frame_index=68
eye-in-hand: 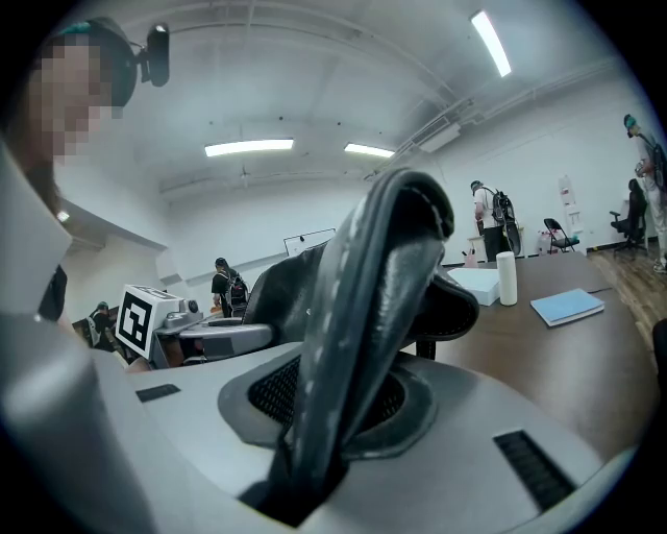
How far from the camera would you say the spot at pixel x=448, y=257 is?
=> 3.64 m
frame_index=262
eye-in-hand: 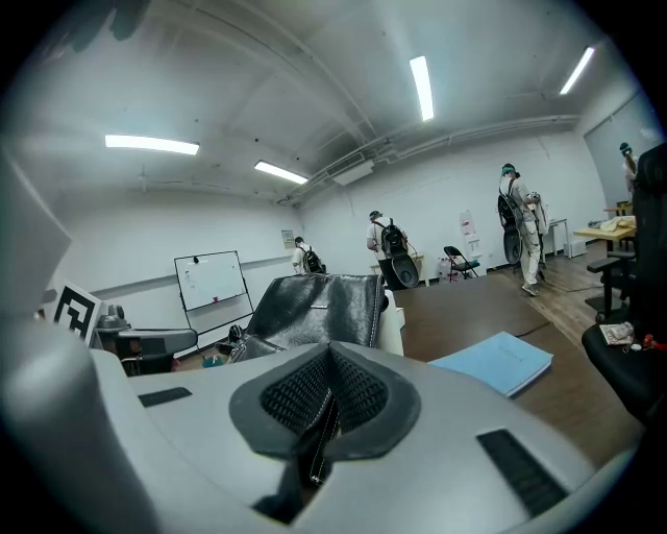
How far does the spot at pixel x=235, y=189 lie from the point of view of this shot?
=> 3.06 m
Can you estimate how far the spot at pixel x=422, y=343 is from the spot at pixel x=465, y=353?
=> 0.12 m
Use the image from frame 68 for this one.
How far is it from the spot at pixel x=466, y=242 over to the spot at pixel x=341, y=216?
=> 3.22 m
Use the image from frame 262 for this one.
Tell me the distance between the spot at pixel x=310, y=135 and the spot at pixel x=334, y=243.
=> 2.84 m
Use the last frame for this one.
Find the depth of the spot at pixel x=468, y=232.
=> 2.76 m
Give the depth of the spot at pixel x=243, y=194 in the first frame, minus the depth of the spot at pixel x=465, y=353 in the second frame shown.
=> 2.75 m
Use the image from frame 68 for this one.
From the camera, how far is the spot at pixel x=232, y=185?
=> 2.85 m
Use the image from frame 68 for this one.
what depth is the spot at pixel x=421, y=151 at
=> 3.40 m
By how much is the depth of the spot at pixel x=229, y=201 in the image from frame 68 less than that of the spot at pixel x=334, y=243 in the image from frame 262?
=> 1.71 m
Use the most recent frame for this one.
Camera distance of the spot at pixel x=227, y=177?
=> 2.82 m
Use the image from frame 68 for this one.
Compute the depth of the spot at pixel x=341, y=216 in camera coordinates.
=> 4.00 m
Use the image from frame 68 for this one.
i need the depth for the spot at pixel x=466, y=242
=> 3.14 m
